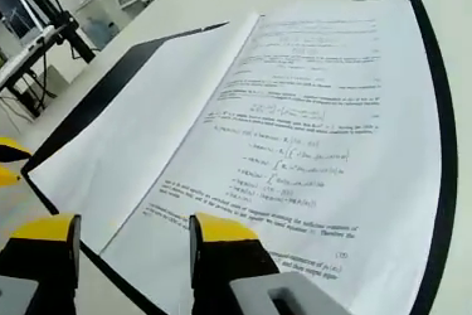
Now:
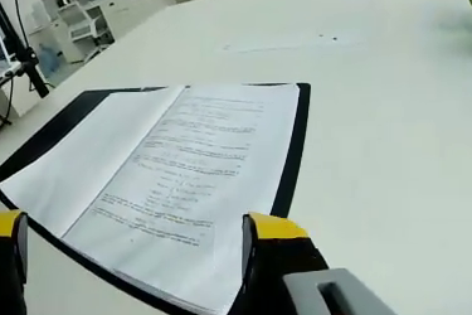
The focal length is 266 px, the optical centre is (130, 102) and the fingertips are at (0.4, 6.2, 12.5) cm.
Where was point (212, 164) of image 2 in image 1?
[332, 117]
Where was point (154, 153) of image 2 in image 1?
[236, 107]
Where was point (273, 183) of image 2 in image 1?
[433, 142]
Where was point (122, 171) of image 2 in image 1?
[189, 142]
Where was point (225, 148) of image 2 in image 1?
[346, 88]
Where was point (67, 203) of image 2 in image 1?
[110, 196]
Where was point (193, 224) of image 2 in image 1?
[321, 233]
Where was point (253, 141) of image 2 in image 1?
[383, 75]
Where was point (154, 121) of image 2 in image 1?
[227, 63]
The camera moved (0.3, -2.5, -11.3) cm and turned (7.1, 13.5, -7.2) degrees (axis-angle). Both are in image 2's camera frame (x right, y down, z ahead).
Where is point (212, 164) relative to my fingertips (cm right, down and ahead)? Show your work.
Same point in image 1: (332, 117)
Lens distortion: too large to triangulate
Depth ≈ 26.5 cm
Right of the camera ≈ 8.6 cm
Down from the camera ≈ 6.5 cm
Offset = (right, down, depth) − fingertips = (8.6, 6.5, 26.5) − (0.4, 6.2, 12.5) = (8.2, 0.3, 14.0) cm
Would closing now pinch that exact spot? no
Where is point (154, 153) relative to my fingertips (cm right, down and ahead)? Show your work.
Same point in image 1: (236, 107)
Lens distortion: too large to triangulate
Depth ≈ 31.9 cm
Right of the camera = (x − centre x) × depth / focal length = (154 − 130) × 31.9 / 266 = 2.9 cm
Down from the camera = (y − centre y) × depth / focal length = (153 − 102) × 31.9 / 266 = 6.1 cm
Offset = (right, down, depth) − fingertips = (2.9, 6.1, 31.9) − (0.4, 6.2, 12.5) = (2.5, -0.1, 19.4) cm
Would closing now pinch that exact spot? no
